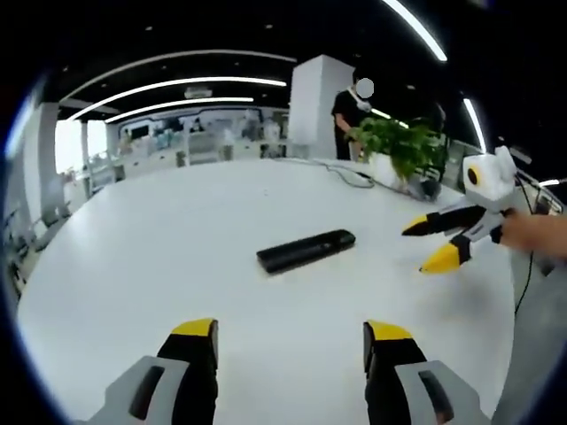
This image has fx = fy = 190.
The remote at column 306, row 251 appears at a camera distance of 9 inches.
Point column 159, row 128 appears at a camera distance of 108 inches.
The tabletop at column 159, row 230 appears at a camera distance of 10 inches.
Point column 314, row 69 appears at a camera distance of 76 inches.
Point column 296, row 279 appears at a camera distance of 8 inches.
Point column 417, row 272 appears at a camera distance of 9 inches.
